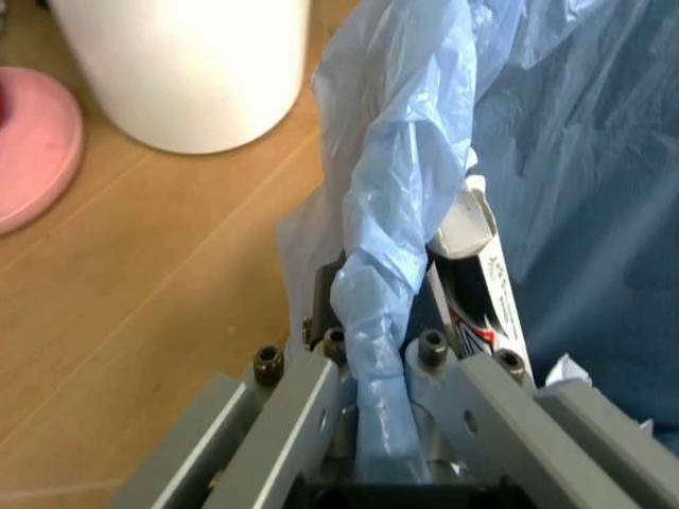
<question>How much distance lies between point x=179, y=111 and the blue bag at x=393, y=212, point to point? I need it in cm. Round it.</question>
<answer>44</answer>
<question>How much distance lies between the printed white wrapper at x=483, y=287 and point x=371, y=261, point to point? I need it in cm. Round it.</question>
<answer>8</answer>
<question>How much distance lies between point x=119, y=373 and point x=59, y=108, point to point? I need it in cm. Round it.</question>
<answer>31</answer>
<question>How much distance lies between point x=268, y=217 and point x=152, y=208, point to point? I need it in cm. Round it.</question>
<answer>16</answer>
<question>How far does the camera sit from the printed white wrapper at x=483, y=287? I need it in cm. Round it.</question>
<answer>15</answer>
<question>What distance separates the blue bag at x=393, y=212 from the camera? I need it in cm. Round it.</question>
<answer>10</answer>
